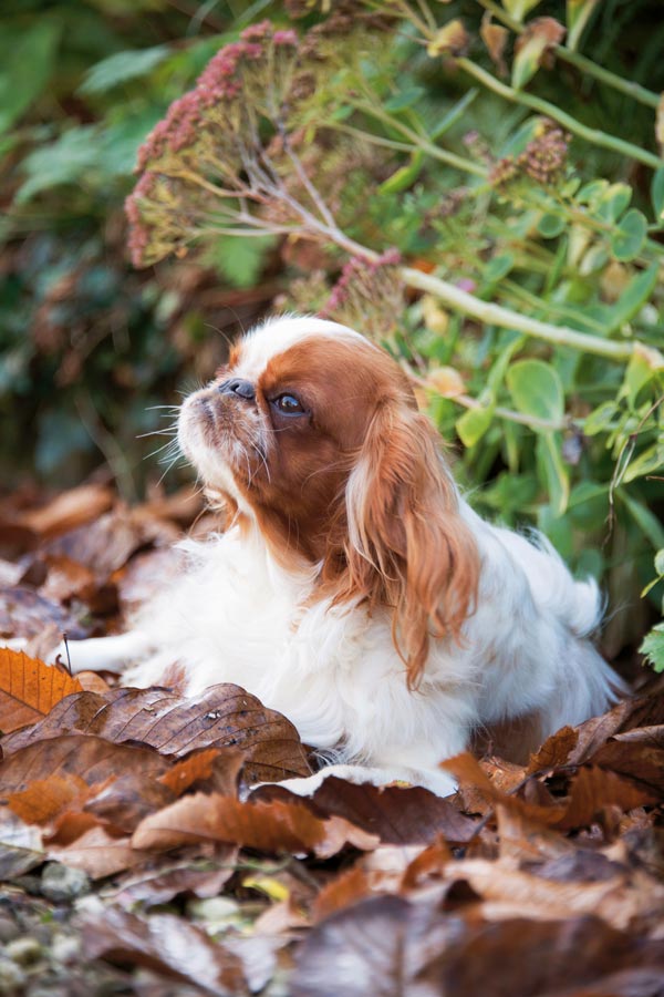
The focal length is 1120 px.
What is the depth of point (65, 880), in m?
1.743
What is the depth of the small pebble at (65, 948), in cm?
154.5
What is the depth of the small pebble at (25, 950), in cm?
152.1
